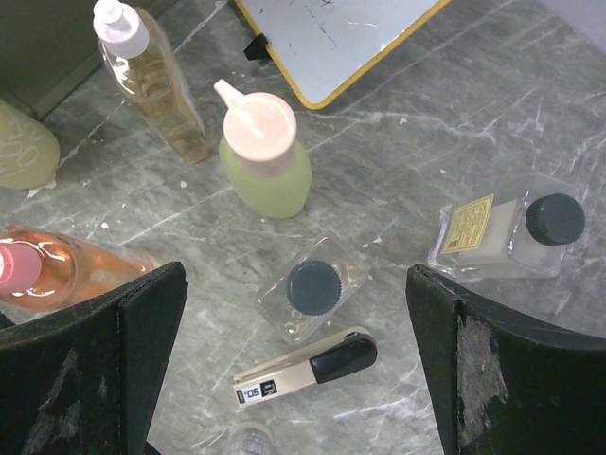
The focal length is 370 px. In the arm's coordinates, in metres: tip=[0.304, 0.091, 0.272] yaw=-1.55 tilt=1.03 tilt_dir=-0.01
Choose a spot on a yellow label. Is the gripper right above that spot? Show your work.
Yellow label: at (470, 218)
Going straight down, the gripper lands at: (296, 271)
Error right in the image ≈ 0.162 m
Error up in the image ≈ 0.052 m
Image right, in the arm's axes = (cos(yaw), sin(yaw)) = (cos(-1.55), sin(-1.55)) = (0.021, -1.000)
Image up, in the arm's axes = (-sin(yaw), cos(yaw)) = (1.000, 0.021)
Move = error right · image right + error up · image up = 0.162 · (0.021, -1.000) + 0.052 · (1.000, 0.021) = (0.055, -0.161) m
Target = tip + move = (0.304, 0.091) + (0.055, -0.161) = (0.359, -0.070) m
Length of the move = √(0.055² + (-0.161)²) = 0.170 m
Lined up (within 0.02 m)? 0.170 ≥ 0.02, so no
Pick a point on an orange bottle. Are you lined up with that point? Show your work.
Orange bottle: at (49, 270)
Going straight down, the gripper lands at: (296, 271)
Error right in the image ≈ -0.153 m
Error up in the image ≈ -0.001 m
Image right, in the arm's axes = (cos(yaw), sin(yaw)) = (cos(-1.55), sin(-1.55)) = (0.021, -1.000)
Image up, in the arm's axes = (-sin(yaw), cos(yaw)) = (1.000, 0.021)
Move = error right · image right + error up · image up = -0.153 · (0.021, -1.000) + (-0.001) · (1.000, 0.021) = (-0.004, 0.153) m
Target = tip + move = (0.304, 0.091) + (-0.004, 0.153) = (0.300, 0.244) m
Length of the move = √((-0.004)² + 0.153²) = 0.153 m
Lined up (within 0.02 m)? 0.153 ≥ 0.02, so no
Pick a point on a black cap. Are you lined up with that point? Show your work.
Black cap: at (554, 217)
Going straight down, the gripper lands at: (296, 271)
Error right in the image ≈ 0.178 m
Error up in the image ≈ 0.038 m
Image right, in the arm's axes = (cos(yaw), sin(yaw)) = (cos(-1.55), sin(-1.55)) = (0.021, -1.000)
Image up, in the arm's axes = (-sin(yaw), cos(yaw)) = (1.000, 0.021)
Move = error right · image right + error up · image up = 0.178 · (0.021, -1.000) + 0.038 · (1.000, 0.021) = (0.042, -0.177) m
Target = tip + move = (0.304, 0.091) + (0.042, -0.177) = (0.346, -0.086) m
Length of the move = √(0.042² + (-0.177)²) = 0.182 m
Lined up (within 0.02 m)? 0.182 ≥ 0.02, so no
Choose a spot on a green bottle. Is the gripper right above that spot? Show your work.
Green bottle: at (263, 158)
Going straight down, the gripper lands at: (296, 271)
Error right in the image ≈ -0.022 m
Error up in the image ≈ 0.072 m
Image right, in the arm's axes = (cos(yaw), sin(yaw)) = (cos(-1.55), sin(-1.55)) = (0.021, -1.000)
Image up, in the arm's axes = (-sin(yaw), cos(yaw)) = (1.000, 0.021)
Move = error right · image right + error up · image up = -0.022 · (0.021, -1.000) + 0.072 · (1.000, 0.021) = (0.072, 0.024) m
Target = tip + move = (0.304, 0.091) + (0.072, 0.024) = (0.376, 0.115) m
Length of the move = √(0.072² + 0.024²) = 0.076 m
Lined up (within 0.02 m)? 0.076 ≥ 0.02, so no
